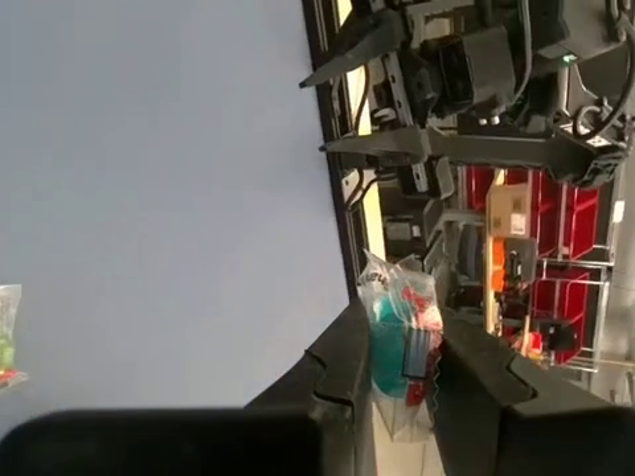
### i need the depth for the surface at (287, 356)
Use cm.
61.8 cm

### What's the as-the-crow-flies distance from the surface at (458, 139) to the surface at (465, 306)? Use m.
4.009 m

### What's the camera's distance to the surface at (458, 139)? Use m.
0.599 m

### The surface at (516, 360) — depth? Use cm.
7.0 cm

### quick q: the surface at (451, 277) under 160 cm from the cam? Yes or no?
No

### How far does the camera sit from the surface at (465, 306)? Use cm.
429.1 cm

